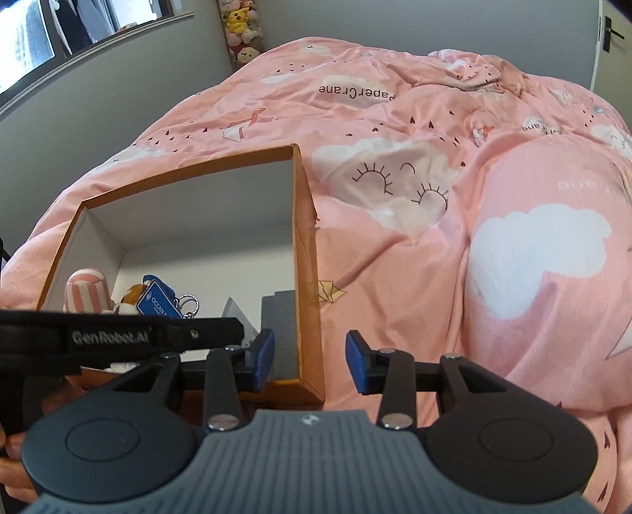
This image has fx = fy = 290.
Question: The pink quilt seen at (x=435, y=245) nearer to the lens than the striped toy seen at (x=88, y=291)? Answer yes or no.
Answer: no

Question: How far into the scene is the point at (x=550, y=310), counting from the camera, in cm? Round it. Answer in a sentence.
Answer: The point at (x=550, y=310) sits 15 cm from the camera.

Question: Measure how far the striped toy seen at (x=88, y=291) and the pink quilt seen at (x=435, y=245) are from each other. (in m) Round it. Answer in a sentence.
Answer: The 3D distance between the striped toy seen at (x=88, y=291) and the pink quilt seen at (x=435, y=245) comes to 0.38 m.

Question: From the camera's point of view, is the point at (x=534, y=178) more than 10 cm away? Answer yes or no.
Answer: yes

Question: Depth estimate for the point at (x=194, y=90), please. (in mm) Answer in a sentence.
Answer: In this image, the depth of the point at (x=194, y=90) is roughly 1638 mm.

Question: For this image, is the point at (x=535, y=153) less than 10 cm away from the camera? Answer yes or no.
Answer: no

